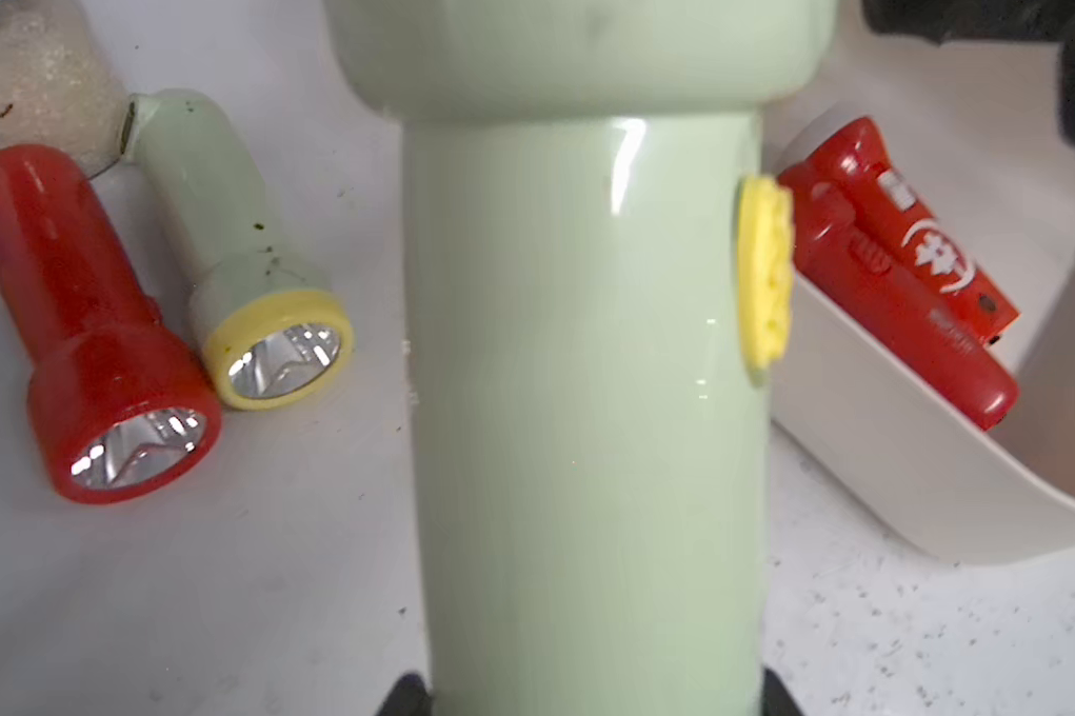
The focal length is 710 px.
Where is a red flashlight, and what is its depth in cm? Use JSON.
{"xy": [118, 400], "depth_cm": 19.7}
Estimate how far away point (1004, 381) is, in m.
0.267
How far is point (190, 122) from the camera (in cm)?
26.2
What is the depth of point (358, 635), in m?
0.214
